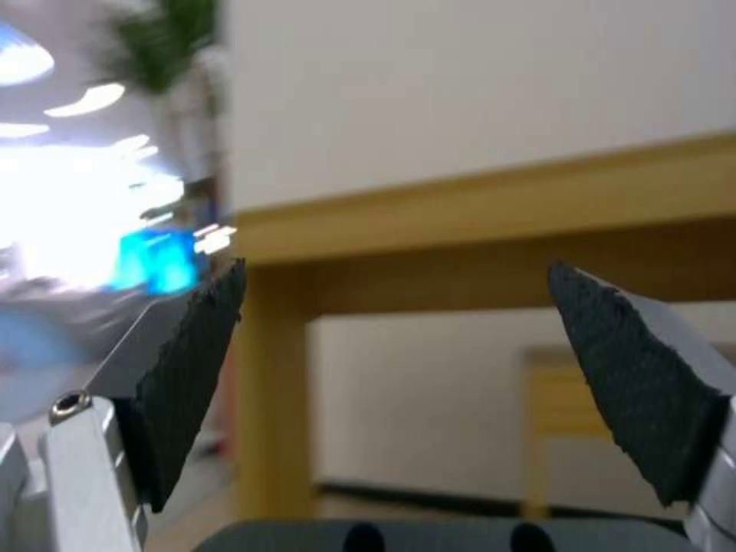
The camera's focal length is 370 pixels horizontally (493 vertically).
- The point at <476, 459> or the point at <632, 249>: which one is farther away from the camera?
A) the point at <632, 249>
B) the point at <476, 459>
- B)
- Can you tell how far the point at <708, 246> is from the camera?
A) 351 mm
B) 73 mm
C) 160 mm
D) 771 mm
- D)
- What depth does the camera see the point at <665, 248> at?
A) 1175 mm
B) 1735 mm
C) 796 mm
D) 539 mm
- C)
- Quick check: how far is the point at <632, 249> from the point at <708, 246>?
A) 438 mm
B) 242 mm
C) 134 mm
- C)
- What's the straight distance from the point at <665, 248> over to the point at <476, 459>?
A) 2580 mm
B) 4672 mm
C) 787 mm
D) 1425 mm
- C)
